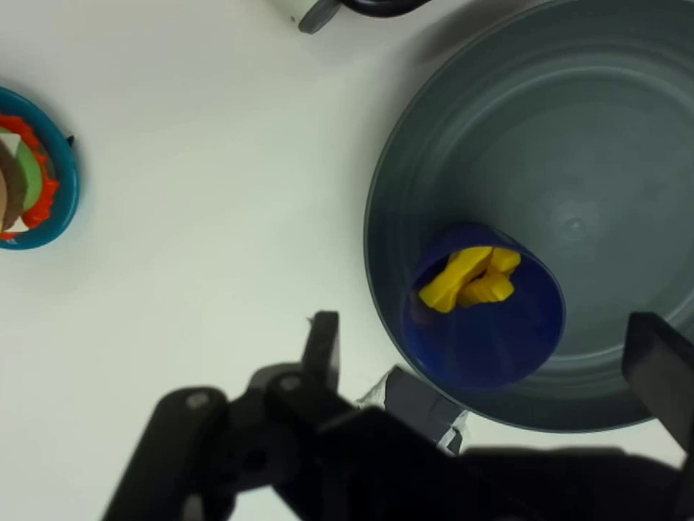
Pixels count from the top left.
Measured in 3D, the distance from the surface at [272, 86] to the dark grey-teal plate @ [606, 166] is 19.7 cm.
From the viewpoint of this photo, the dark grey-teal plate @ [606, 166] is 29.9 cm away.
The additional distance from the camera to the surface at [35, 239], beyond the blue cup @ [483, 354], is 5.9 cm.
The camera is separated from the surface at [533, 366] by 25.4 cm.
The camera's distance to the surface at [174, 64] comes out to 30.3 cm.
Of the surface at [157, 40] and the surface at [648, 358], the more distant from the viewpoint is the surface at [157, 40].
